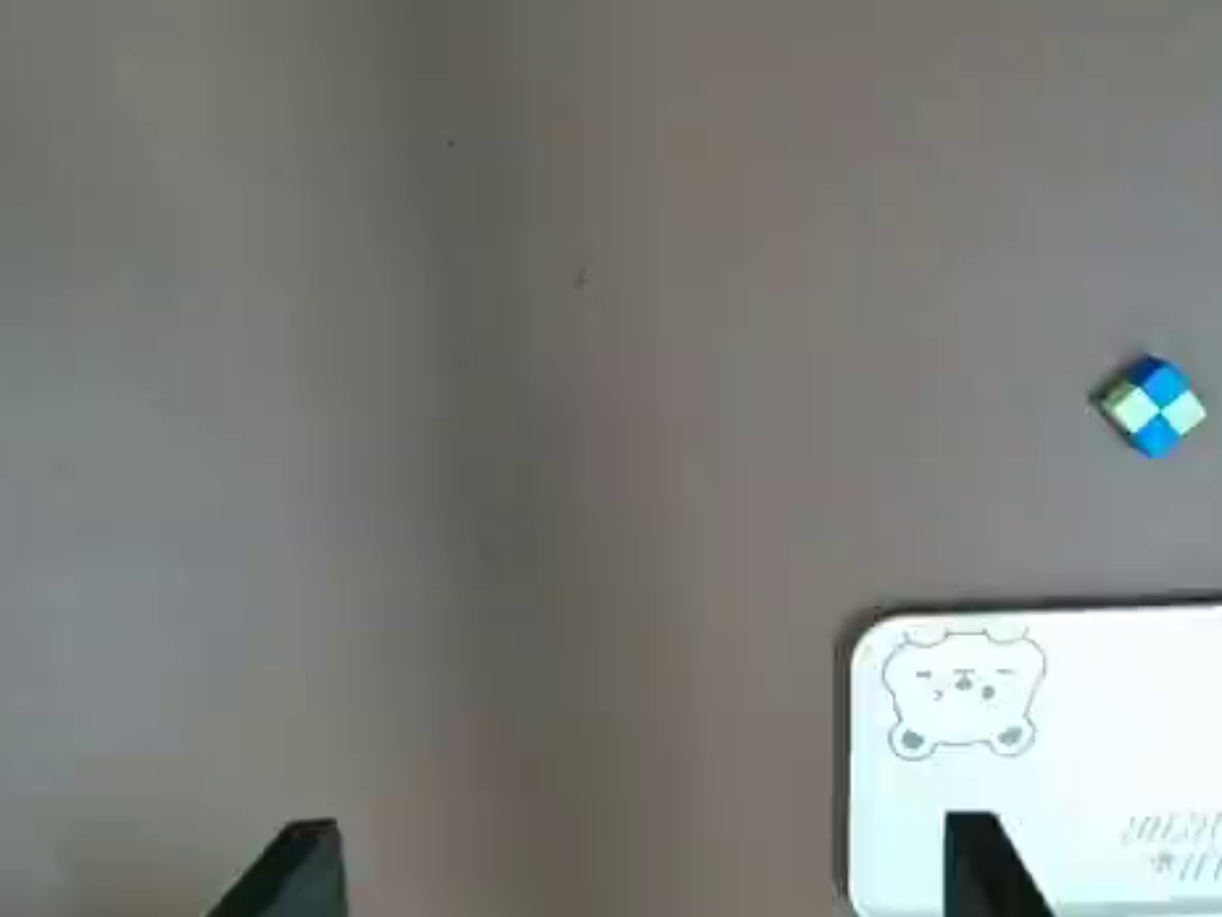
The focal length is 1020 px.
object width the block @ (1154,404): 0.050 metres
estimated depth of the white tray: 0.639 metres
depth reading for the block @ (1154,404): 0.568 metres
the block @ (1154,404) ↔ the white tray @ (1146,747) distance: 0.225 metres
